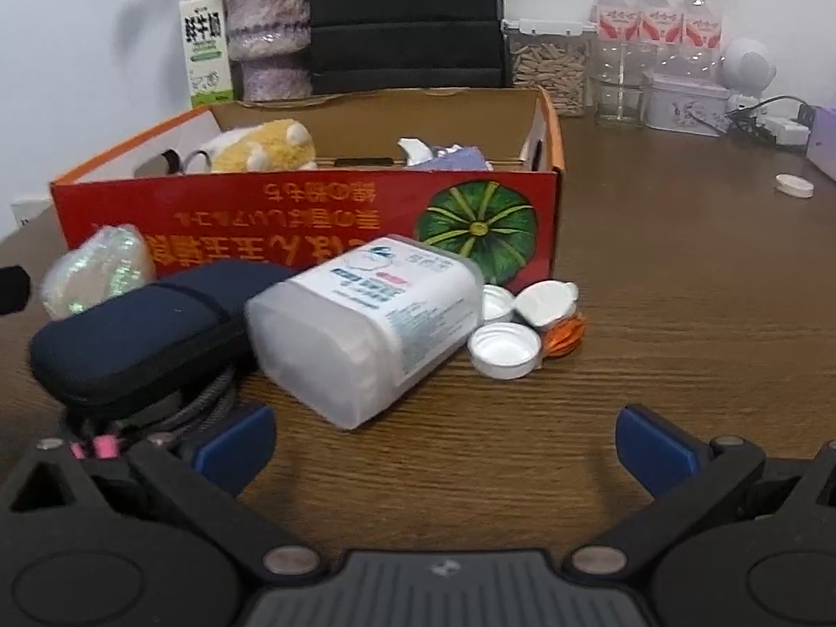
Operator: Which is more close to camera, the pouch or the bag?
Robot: The pouch.
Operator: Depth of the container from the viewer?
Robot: 18.5 cm.
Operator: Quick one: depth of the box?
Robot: 26.3 cm.
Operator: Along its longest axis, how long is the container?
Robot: 10.1 cm.
